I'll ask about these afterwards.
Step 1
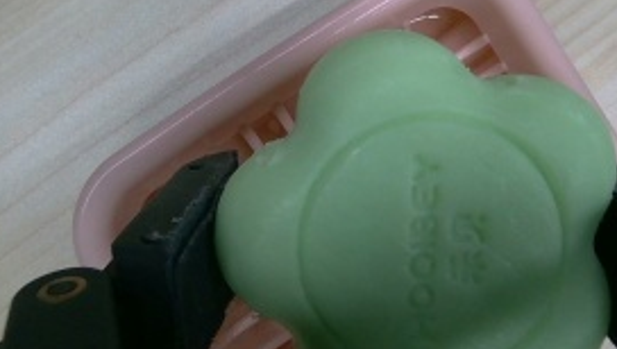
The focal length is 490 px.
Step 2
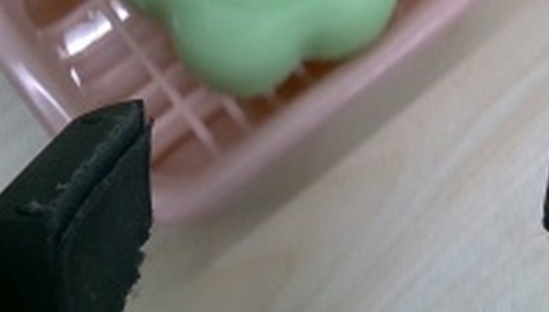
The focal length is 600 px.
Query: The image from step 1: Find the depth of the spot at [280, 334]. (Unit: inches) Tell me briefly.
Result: 5 inches.
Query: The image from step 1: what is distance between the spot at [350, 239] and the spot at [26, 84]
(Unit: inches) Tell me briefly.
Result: About 5 inches apart.
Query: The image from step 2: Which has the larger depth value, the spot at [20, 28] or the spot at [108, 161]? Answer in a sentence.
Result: That would be the spot at [20, 28].
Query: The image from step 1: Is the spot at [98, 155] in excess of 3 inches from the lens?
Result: Yes
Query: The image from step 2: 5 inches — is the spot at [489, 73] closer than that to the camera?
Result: No
